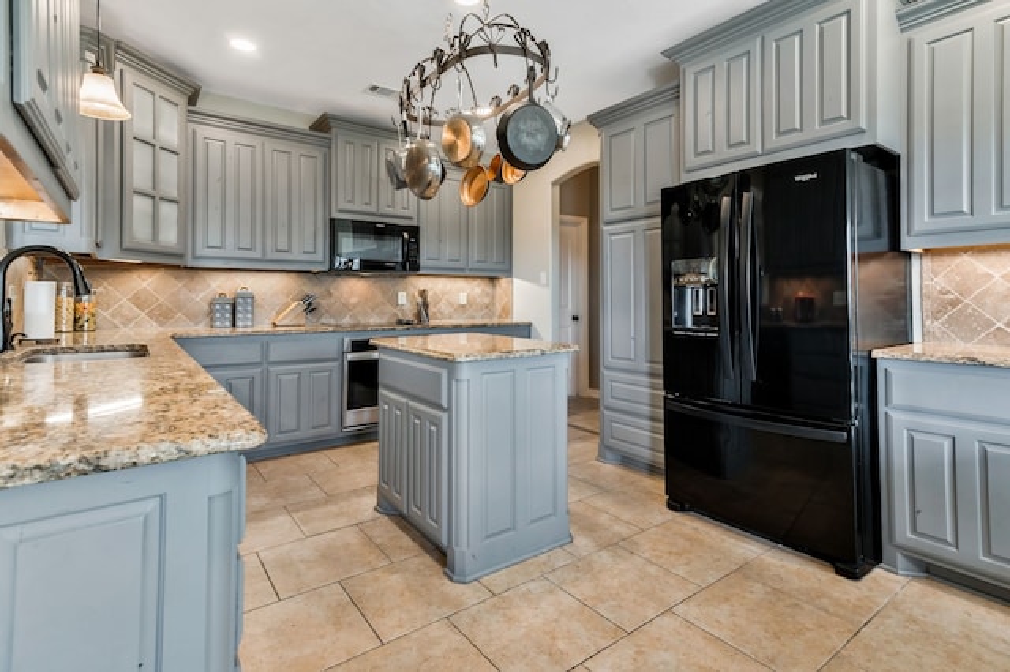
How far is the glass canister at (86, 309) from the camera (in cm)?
309.2
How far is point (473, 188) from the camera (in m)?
2.66
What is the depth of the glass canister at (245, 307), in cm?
400.4
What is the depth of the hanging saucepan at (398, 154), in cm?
275.0
